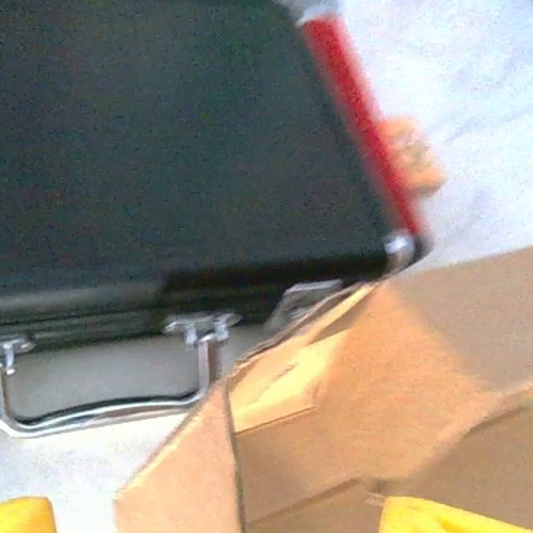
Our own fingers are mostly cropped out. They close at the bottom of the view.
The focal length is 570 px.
Q: Operator here: in the gripper camera, should I jog up or down to aim at the red strip at pixel [360, 102]? Tell me briefly.
A: Up from the camera's view.
Q: Where does the red strip at pixel [360, 102] sit laterally compared with the fingertips? Reply in plain English.
A: For the red strip at pixel [360, 102]: 3.6 inches to the right.
Q: Determine if the end effector, advanced 6 inches along its pointing direction, would still be short of the red strip at pixel [360, 102].
A: Yep
